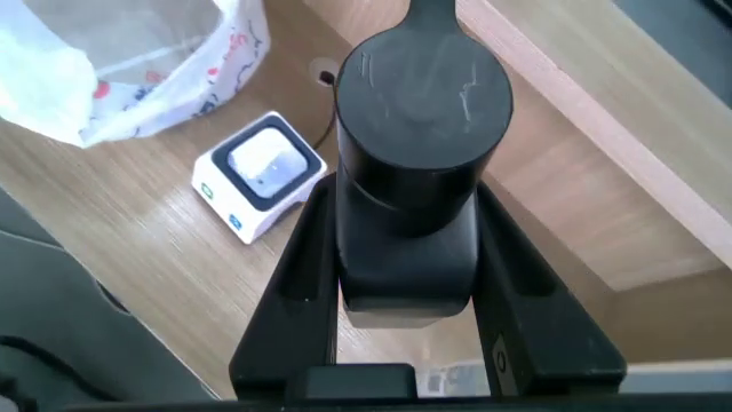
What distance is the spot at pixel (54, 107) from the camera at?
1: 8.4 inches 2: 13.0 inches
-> 2: 13.0 inches
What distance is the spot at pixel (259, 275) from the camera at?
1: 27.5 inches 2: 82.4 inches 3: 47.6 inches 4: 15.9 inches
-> 4: 15.9 inches
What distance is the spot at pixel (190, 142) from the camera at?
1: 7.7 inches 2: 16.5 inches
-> 2: 16.5 inches
